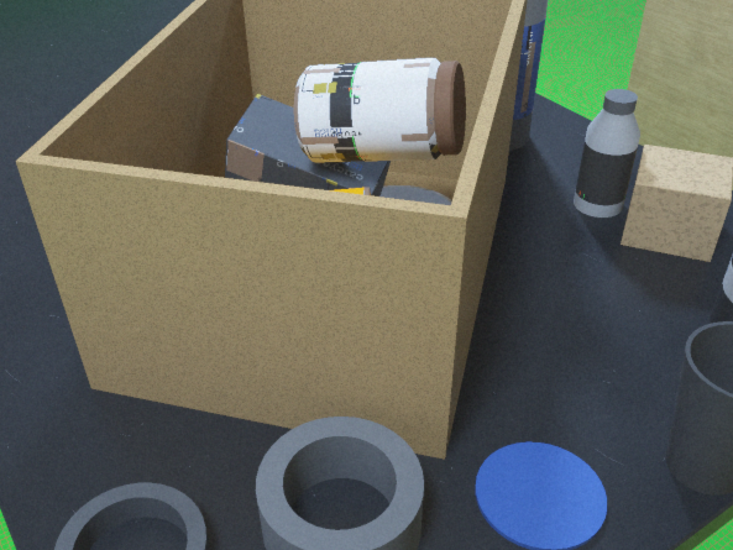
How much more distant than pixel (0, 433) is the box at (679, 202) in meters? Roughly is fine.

roughly 0.14 metres

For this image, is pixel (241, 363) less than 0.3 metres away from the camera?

no

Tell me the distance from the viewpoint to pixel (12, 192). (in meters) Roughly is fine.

roughly 0.90 metres

